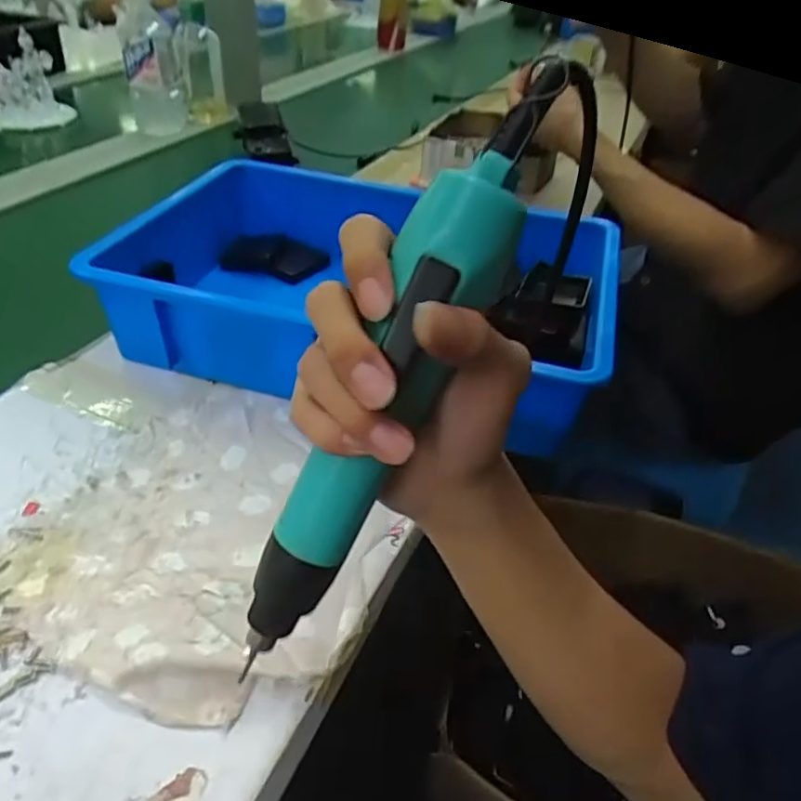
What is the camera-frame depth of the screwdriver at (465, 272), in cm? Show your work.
Edges: (556, 57), (242, 680)
Real size across the view ~ 25.6 cm
Apparent size = sqrt((556 - 242)**2 + (680 - 57)**2) = 698 px
Focal length ~ 620 px
Distance = focal length * real size / apparent size = 620 * 25.6 / 698 = 22.7 cm
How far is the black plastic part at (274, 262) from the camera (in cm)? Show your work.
Edges: (225, 247), (326, 268)
Real size across the view ~ 10.8 cm
Apparent size = sqrt((326 - 225)**2 + (268 - 247)**2) = 103 px
Distance = focal length * real size / apparent size = 620 * 10.8 / 103 = 65.0 cm
